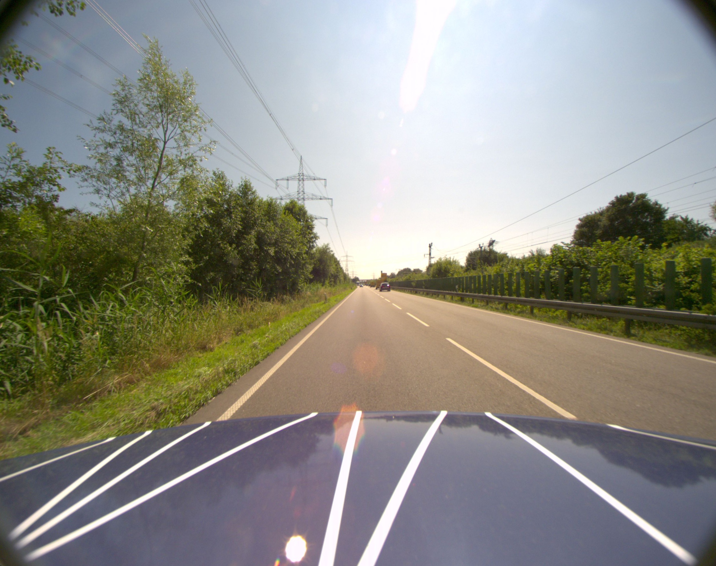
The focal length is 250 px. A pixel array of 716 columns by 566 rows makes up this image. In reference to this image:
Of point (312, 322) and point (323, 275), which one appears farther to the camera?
point (323, 275)

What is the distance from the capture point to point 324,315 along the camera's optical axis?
1339 cm

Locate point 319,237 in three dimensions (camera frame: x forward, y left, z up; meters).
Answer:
(24.55, 3.94, 4.67)

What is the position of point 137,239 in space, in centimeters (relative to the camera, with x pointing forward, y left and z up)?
(720, 635, 133)

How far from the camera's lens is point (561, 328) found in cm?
845

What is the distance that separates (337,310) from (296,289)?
317 inches

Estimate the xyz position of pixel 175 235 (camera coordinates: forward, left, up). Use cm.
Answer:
(923, 674, 186)

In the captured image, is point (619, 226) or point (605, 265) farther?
point (619, 226)

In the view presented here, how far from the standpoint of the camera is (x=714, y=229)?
2989cm

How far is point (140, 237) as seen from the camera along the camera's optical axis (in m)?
7.29

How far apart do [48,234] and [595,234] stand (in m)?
57.0

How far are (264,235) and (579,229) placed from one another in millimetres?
55912

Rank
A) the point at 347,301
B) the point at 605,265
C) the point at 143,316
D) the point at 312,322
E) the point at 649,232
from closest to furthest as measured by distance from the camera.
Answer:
1. the point at 143,316
2. the point at 312,322
3. the point at 605,265
4. the point at 347,301
5. the point at 649,232

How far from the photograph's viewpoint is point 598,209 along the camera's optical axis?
43.2 m

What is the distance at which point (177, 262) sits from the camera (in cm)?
947

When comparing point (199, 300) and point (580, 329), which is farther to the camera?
point (199, 300)

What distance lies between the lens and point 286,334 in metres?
7.99

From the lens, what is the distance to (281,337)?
7.38 m

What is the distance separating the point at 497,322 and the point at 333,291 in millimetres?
27552

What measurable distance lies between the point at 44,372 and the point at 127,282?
19.9 ft

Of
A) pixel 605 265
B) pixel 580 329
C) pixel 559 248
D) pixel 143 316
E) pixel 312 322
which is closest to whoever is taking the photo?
pixel 143 316

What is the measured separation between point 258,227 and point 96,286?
8912 millimetres

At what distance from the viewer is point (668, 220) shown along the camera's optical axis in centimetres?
3276
